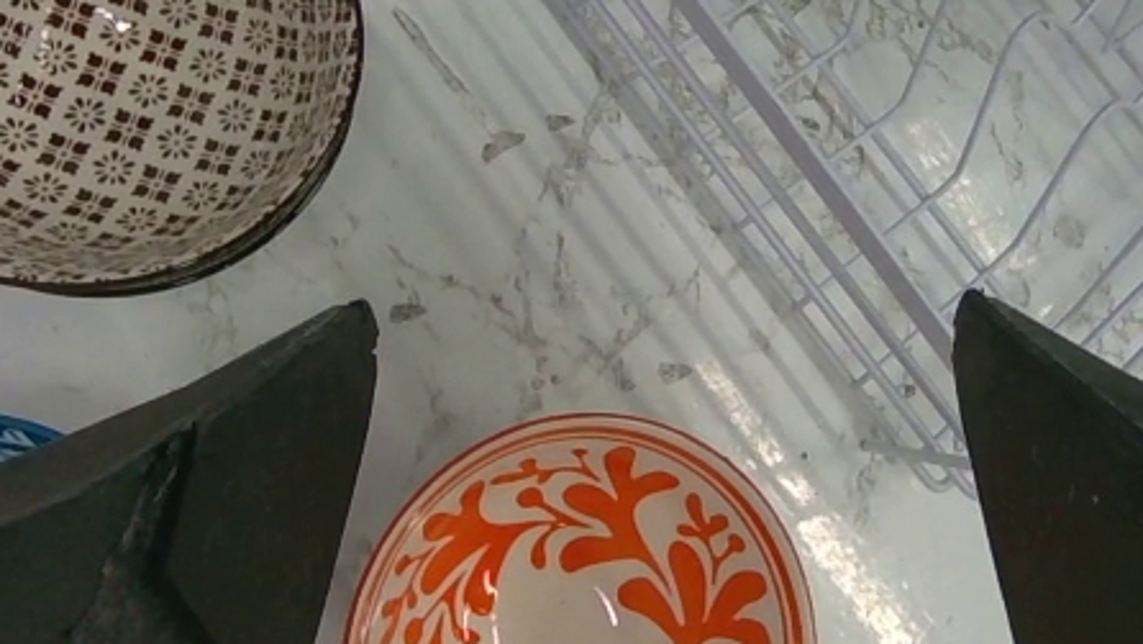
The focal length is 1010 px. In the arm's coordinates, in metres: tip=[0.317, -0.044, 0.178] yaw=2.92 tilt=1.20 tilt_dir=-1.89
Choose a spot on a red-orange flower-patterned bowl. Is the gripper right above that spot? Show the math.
Red-orange flower-patterned bowl: pixel (583, 624)
Going straight down, the gripper lands at: (569, 405)
Gap right in the image: about 0.011 m
Gap up in the image: about -0.055 m
Image right, in the arm's axes = (cos(yaw), sin(yaw)) = (cos(2.92), sin(2.92)) = (-0.976, 0.220)
Image up, in the arm's axes = (-sin(yaw), cos(yaw)) = (-0.220, -0.976)
Move = gap right * image right + gap up * image up = 0.011 * (-0.976, 0.220) + (-0.055) * (-0.220, -0.976) = (0.001, 0.056) m
Goal = tip + move = (0.317, -0.044) + (0.001, 0.056) = (0.318, 0.012) m
Distance to move = sqrt(0.001^2 + 0.056^2) = 0.056 m
Lined up (within 0.02 m)? 0.056 >= 0.02, so no
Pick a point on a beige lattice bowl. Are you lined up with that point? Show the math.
Beige lattice bowl: pixel (103, 21)
Going straight down, the gripper lands at: (569, 405)
Gap right in the image: about -0.129 m
Gap up in the image: about 0.103 m
Image right, in the arm's axes = (cos(yaw), sin(yaw)) = (cos(2.92), sin(2.92)) = (-0.976, 0.220)
Image up, in the arm's axes = (-sin(yaw), cos(yaw)) = (-0.220, -0.976)
Move = gap right * image right + gap up * image up = -0.129 * (-0.976, 0.220) + 0.103 * (-0.220, -0.976) = (0.103, -0.129) m
Goal = tip + move = (0.317, -0.044) + (0.103, -0.129) = (0.420, -0.173) m
Distance to move = sqrt(0.103^2 + (-0.129)^2) = 0.165 m
Lined up (within 0.02 m)? 0.165 >= 0.02, so no
